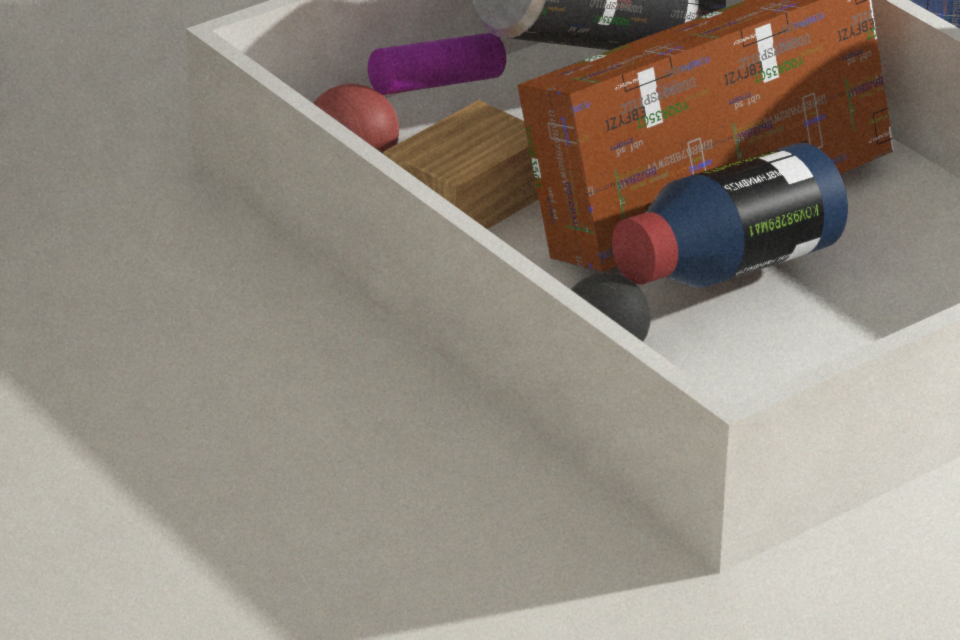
true distance the bottle at (x=735, y=219) to the box at (x=699, y=111)	0.08 m
true distance the block at (x=473, y=162) to the cylinder at (x=436, y=63)	0.07 m
true distance point (x=365, y=373) to point (x=290, y=214)	0.12 m
true distance point (x=338, y=63) to point (x=644, y=54)	0.18 m
true distance point (x=226, y=138) to point (x=771, y=259)	0.28 m
the cylinder at (x=436, y=63) distance from lens	1.55 m
the bottle at (x=735, y=219) depth estimate	1.42 m
measured depth of the box at (x=699, y=111)	1.48 m
